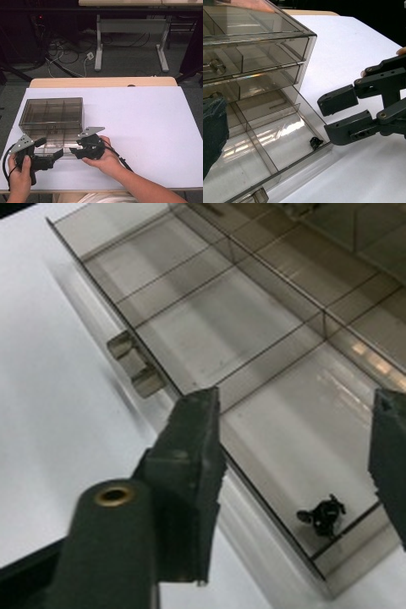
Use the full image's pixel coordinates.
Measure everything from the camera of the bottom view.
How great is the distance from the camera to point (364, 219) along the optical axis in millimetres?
140

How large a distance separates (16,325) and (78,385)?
0.065 metres

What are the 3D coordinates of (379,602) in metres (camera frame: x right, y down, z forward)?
(0.052, 0.058, 0.124)

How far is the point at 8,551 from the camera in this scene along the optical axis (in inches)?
6.68

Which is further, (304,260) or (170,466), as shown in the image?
(304,260)

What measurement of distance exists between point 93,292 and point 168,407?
0.095m

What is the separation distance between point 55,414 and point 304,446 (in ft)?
0.361

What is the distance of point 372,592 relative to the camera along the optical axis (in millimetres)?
126

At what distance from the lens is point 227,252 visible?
23.3 centimetres

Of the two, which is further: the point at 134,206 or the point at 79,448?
the point at 134,206

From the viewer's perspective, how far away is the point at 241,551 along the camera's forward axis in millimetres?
144

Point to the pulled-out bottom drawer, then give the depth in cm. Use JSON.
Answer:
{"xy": [257, 327], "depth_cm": 19.8}

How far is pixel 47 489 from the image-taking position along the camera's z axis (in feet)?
0.592

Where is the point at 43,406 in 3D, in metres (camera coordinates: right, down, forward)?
(-0.070, 0.000, 0.206)

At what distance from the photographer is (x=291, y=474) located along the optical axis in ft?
0.506

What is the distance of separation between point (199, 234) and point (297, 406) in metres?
0.132

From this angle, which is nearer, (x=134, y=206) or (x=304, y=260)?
(x=304, y=260)

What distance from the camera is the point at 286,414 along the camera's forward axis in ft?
0.554
